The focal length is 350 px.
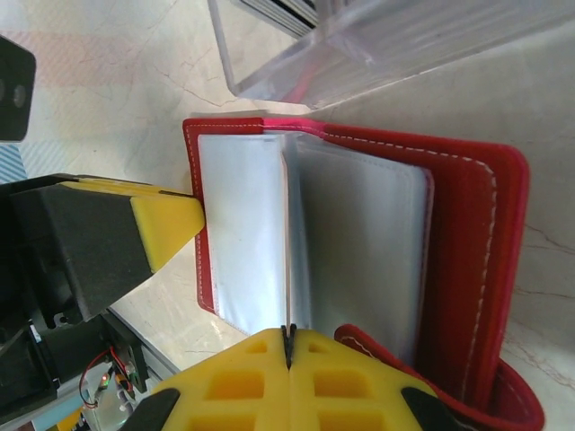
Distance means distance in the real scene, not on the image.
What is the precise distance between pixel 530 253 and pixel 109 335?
433 mm

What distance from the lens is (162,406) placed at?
0.191 ft

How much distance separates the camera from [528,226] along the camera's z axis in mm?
85

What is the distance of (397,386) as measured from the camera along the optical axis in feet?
0.21

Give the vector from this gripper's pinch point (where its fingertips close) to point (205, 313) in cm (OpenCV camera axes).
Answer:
(-5.2, 2.8, 13.7)

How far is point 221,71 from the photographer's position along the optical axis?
0.15m

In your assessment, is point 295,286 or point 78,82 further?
point 78,82

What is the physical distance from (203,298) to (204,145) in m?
0.09

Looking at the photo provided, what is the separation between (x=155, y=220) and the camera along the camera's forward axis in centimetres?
15.8

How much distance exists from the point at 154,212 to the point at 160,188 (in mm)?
38

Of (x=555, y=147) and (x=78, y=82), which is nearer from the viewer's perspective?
(x=555, y=147)

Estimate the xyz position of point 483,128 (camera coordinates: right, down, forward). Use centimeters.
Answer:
(4.9, -2.2, 8.6)

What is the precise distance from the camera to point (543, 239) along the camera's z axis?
83 millimetres

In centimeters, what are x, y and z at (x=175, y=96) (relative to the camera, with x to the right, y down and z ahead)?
(-5.5, -6.2, 18.0)

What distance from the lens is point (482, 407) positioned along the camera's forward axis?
9.0cm

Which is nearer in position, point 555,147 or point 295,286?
point 555,147

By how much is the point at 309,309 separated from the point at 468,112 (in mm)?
85

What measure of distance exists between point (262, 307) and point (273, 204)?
0.05 metres

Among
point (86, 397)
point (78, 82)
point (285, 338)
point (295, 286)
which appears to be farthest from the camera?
point (86, 397)

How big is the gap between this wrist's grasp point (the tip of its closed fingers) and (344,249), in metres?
0.04

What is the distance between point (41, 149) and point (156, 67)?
0.34 metres

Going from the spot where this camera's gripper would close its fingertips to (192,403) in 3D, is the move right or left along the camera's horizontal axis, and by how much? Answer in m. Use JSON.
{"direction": "left", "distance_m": 0.017}

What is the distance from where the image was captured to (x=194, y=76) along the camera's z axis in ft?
0.54

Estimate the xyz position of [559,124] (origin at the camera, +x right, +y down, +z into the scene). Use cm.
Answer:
(5.9, -2.0, 7.5)

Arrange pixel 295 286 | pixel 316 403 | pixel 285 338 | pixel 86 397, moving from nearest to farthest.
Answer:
pixel 316 403, pixel 285 338, pixel 295 286, pixel 86 397

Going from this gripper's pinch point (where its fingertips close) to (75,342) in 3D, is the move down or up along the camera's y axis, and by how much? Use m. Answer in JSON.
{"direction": "down", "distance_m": 0.104}

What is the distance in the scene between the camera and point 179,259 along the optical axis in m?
0.23
